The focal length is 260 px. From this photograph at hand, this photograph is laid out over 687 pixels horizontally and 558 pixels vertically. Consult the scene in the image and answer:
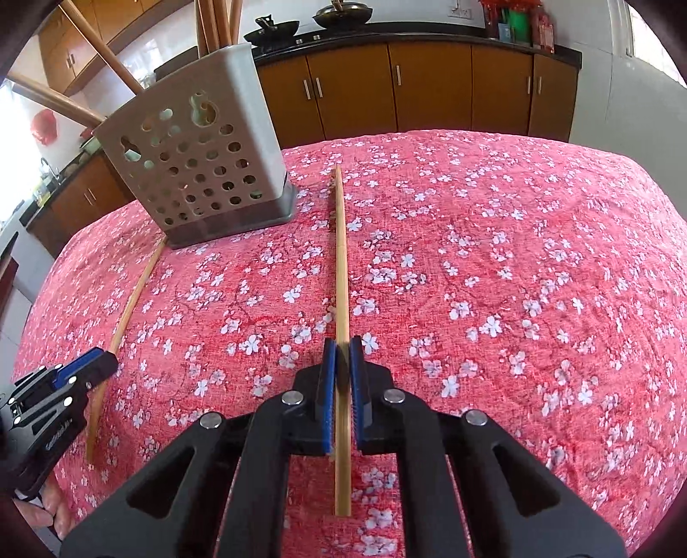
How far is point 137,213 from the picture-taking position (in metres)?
0.295

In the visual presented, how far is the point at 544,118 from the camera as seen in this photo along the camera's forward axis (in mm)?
968

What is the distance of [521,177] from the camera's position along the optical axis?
0.200m

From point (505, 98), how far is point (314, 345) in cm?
153.7

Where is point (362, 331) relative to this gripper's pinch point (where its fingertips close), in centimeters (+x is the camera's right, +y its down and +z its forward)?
(0.9, -1.0, 0.5)

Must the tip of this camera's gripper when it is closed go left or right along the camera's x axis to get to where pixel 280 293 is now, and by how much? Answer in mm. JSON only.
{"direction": "left", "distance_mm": 39}

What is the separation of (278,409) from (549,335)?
0.446 ft

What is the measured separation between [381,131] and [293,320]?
1.333 metres

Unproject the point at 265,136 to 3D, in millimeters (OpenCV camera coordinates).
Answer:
(-54, -99, 160)

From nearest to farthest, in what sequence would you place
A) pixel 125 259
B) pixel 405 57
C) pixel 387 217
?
pixel 387 217 < pixel 125 259 < pixel 405 57

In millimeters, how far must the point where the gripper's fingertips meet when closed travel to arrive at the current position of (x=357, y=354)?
31

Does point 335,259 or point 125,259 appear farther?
point 125,259

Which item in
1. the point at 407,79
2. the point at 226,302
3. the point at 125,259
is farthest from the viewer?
the point at 407,79

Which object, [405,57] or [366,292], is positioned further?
[405,57]

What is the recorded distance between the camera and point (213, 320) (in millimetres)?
153

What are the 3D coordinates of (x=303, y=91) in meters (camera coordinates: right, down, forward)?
(-0.188, -0.891, 1.020)

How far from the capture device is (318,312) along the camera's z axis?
0.146 metres

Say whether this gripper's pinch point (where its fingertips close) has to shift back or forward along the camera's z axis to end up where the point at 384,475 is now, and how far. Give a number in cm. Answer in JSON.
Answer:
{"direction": "back", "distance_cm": 4.1}

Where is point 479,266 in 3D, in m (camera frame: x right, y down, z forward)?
(0.083, -0.007, 0.147)

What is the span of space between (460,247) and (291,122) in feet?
4.270

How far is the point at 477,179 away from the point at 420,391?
0.189m

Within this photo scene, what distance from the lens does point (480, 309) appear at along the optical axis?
12.9 centimetres

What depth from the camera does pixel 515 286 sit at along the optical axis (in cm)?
13.2

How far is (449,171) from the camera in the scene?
0.217 m

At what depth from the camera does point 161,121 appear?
0.395 feet

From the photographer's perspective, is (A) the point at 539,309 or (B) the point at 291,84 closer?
(A) the point at 539,309

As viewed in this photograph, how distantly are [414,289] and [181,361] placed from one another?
0.147 meters
